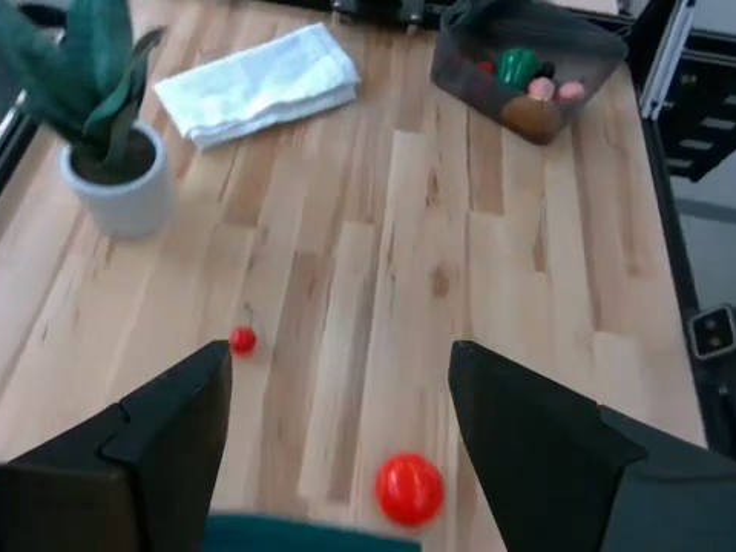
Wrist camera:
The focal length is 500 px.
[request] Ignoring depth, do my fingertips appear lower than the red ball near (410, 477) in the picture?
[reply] No.
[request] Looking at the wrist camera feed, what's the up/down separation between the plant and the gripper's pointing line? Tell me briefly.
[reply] Jog 7.6 centimeters up.
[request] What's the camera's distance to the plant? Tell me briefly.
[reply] Approximately 40.3 centimeters.
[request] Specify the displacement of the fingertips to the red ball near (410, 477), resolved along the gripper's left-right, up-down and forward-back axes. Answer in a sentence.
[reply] Shift 7.1 centimeters to the right, 22.1 centimeters down and 21.5 centimeters forward.
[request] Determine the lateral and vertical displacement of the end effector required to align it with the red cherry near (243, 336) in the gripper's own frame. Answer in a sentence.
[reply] Move the gripper 6.8 centimeters to the left and 14.6 centimeters down.
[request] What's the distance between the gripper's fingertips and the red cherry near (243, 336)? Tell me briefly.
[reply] About 34.9 centimeters from the red cherry near (243, 336).
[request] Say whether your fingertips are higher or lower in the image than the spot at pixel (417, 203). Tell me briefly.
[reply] The fingertips are lower in the image.
